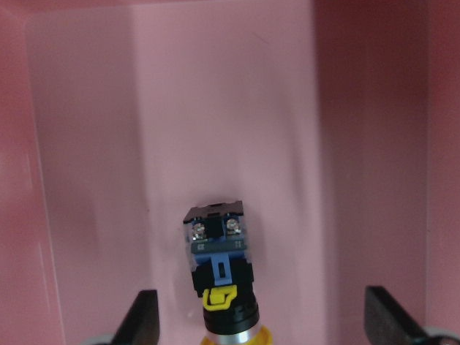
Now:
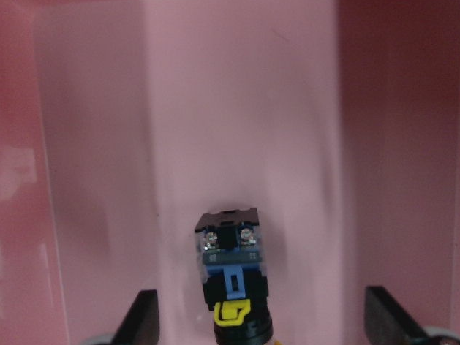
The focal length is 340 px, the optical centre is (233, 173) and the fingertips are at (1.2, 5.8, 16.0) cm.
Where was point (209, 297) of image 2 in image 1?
[197, 284]
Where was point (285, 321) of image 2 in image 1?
[270, 308]
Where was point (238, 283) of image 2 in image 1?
[225, 270]
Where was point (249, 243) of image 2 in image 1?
[234, 232]
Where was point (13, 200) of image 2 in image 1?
[8, 203]
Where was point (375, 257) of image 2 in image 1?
[353, 247]
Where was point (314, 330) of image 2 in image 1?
[298, 315]
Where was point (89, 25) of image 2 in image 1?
[79, 31]
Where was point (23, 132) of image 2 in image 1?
[17, 134]
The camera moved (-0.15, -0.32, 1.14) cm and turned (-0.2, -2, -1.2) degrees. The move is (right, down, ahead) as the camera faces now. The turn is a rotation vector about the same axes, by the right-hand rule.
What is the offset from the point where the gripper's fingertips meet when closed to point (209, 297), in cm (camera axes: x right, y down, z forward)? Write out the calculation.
Match in image 1: (197, 284)
Lens distortion: small
Without the rotation = (197, 284) rotated by (0.2, 2, 1.2) degrees = (207, 282)
Parallax in y = 282 - 297 = -15 px
Pixels from centre = 282 - 173 = 109 px
Depth = (focal length * move down - pixels from centre * move ahead) / parallax = (340 * (-0.32) - 109 * 1.14) / (-15) = (-108.8 - 124.26) / (-15) = -233.06 / (-15) = 15.5 cm
Right of the camera = (x - centre x) * depth / focal length = (209 - 233) * 15.5 / 340 = -1.1 cm
Down from the camera = (y - centre y) * depth / focal length = (297 - 173) * 15.5 / 340 = 5.7 cm
Offset = (right, down, depth) - fingertips = (-1.1, 5.7, 15.5) - (1.2, 5.8, 16.0) = (-2.3, -0.1, -0.5) cm
Is that point where the fingertips would close? maybe
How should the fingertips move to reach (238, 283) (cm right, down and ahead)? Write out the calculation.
Match in image 1: (225, 270)
Lens distortion: small
Without the rotation = (225, 270) rotated by (0.2, 2, 1.2) degrees = (235, 269)
Parallax in y = 269 - 283 = -14 px
Pixels from centre = 269 - 173 = 96 px
Depth = (focal length * move down - pixels from centre * move ahead) / parallax = (340 * (-0.32) - 96 * 1.14) / (-14) = (-108.8 - 109.44) / (-14) = -218.24 / (-14) = 15.6 cm
Right of the camera = (x - centre x) * depth / focal length = (238 - 233) * 15.6 / 340 = 0.2 cm
Down from the camera = (y - centre y) * depth / focal length = (283 - 173) * 15.6 / 340 = 5.0 cm
Offset = (right, down, depth) - fingertips = (0.2, 5.0, 15.6) - (1.2, 5.8, 16.0) = (-1.0, -0.8, -0.4) cm
Is that point where the fingertips would close? yes
